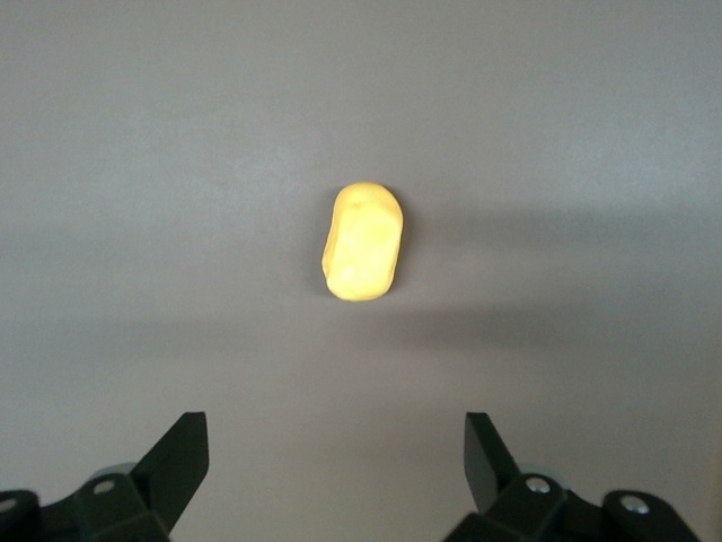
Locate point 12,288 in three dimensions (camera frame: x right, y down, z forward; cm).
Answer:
(-31.1, 1.1, 38.4)

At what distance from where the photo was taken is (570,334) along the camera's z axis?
36.7 centimetres

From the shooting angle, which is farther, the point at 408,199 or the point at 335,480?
the point at 335,480

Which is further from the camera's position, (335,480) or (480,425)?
(335,480)

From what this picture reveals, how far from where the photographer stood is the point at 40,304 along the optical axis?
0.385 metres

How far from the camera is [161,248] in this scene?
1.221 ft

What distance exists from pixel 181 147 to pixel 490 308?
0.290 metres

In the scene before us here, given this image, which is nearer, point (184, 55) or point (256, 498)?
point (184, 55)

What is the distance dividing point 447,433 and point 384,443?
0.057m

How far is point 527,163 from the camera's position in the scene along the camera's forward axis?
1.142 ft

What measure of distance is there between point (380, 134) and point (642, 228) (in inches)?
8.85

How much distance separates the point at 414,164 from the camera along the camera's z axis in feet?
1.160

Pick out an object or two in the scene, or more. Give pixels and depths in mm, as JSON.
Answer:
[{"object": "potato", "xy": [361, 242], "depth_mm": 314}]

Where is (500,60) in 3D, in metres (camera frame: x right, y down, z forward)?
(0.106, -0.168, 0.338)

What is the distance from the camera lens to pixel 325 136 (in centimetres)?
35.4

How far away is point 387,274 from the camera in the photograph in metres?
0.324

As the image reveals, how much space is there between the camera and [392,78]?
345 mm

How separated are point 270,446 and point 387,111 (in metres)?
0.308
